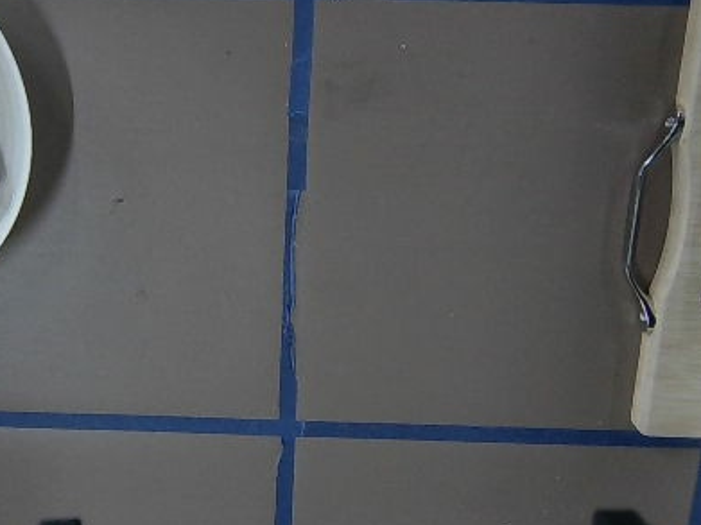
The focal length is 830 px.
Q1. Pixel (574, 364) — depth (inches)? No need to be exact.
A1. Somewhere near 19 inches.

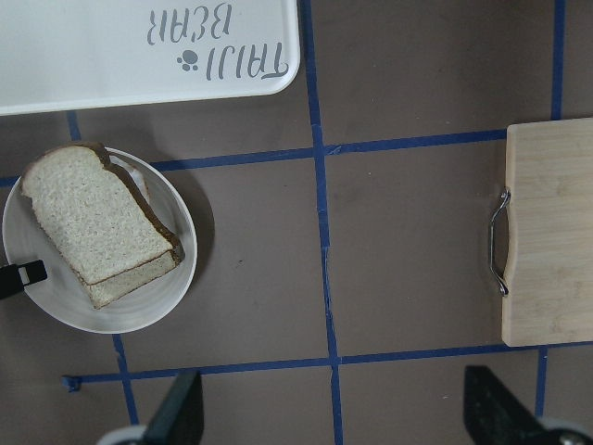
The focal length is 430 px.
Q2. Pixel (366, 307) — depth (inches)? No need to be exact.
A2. Somewhere near 19 inches.

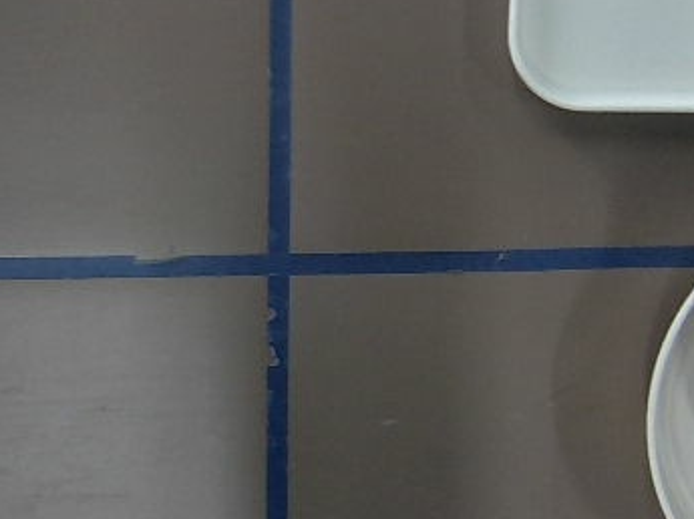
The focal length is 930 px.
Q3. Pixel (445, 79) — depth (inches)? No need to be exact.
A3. Somewhere near 17 inches.

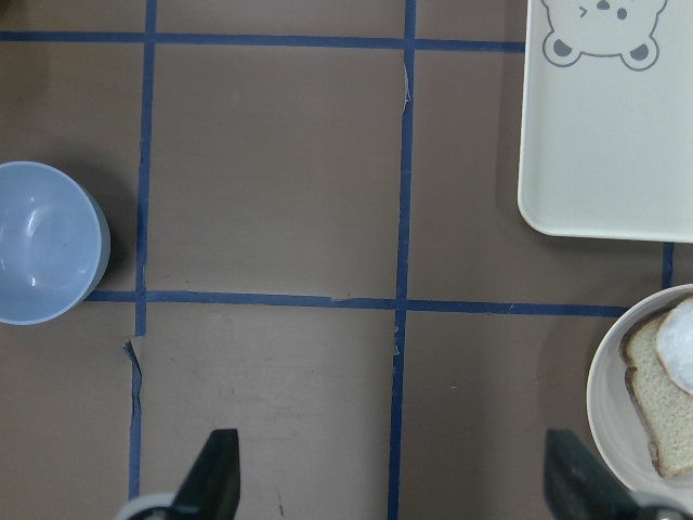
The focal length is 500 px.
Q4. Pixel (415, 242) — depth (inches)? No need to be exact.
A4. Somewhere near 18 inches.

